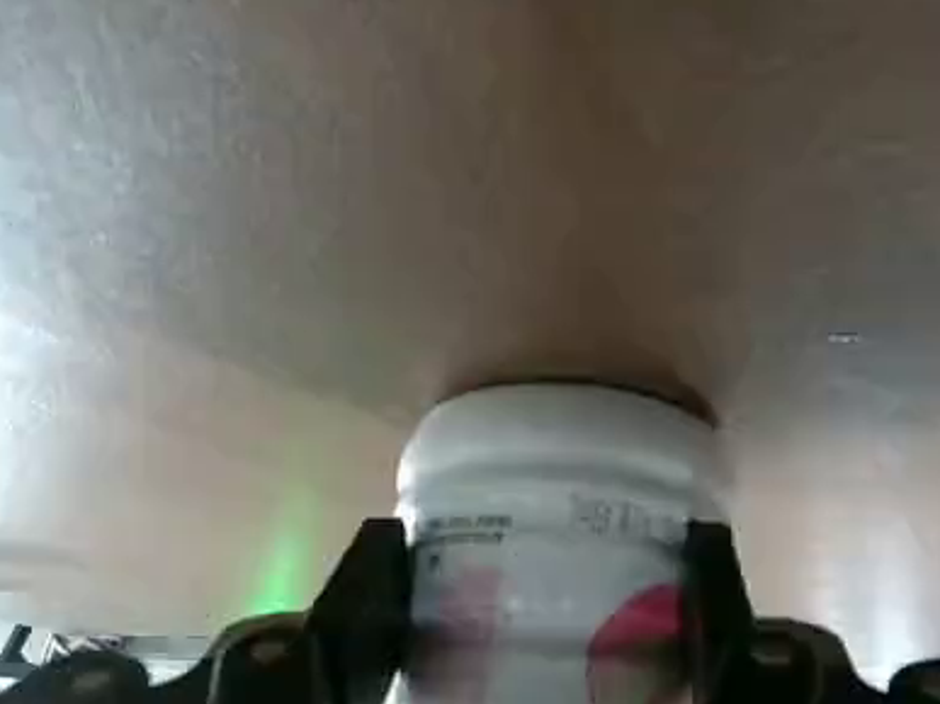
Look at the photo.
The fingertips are 2.8 cm off the tabletop.
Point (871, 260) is 0.0 cm above the tabletop.
